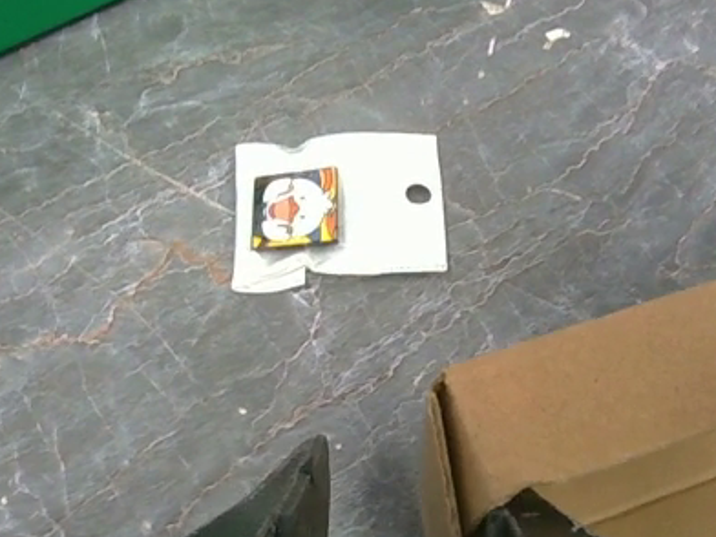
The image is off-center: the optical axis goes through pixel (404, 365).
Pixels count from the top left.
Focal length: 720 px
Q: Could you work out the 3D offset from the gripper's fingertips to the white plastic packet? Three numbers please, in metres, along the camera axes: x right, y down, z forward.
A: -0.002, -0.065, 0.066
